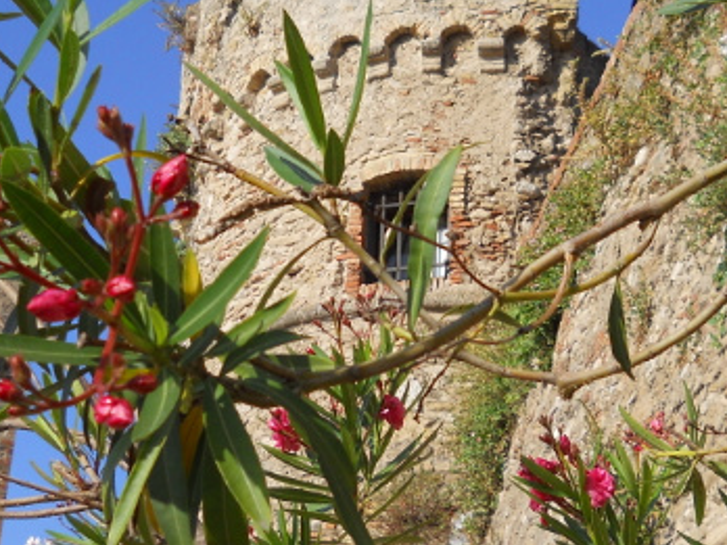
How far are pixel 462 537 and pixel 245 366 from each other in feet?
23.3

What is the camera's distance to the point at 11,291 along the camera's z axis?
203 centimetres

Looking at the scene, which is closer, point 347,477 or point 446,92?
point 347,477

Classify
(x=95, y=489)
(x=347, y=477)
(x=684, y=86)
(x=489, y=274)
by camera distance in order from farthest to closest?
(x=489, y=274) > (x=684, y=86) > (x=95, y=489) > (x=347, y=477)

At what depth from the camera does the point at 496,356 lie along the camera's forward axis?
8.03 metres

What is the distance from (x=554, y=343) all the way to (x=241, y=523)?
671 centimetres

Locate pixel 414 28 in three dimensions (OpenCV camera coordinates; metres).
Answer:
(0.46, -2.19, 11.16)

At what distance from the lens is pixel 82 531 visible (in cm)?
262

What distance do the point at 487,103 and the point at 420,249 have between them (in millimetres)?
9689

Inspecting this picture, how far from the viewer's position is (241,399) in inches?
51.3

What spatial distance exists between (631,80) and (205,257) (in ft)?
17.3

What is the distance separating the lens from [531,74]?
1093 cm

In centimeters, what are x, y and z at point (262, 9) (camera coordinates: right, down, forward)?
(-97, -254, 1208)

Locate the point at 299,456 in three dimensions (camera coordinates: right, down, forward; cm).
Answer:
(-12, 35, 241)

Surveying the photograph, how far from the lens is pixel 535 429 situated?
267 inches

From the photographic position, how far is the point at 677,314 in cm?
562

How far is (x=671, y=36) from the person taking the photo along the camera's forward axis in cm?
713

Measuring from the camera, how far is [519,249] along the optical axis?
9.72 m

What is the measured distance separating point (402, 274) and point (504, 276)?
0.98m

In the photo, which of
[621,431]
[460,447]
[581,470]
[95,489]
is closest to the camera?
[95,489]

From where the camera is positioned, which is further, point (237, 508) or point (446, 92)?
point (446, 92)

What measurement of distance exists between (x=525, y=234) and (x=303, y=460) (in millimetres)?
7677
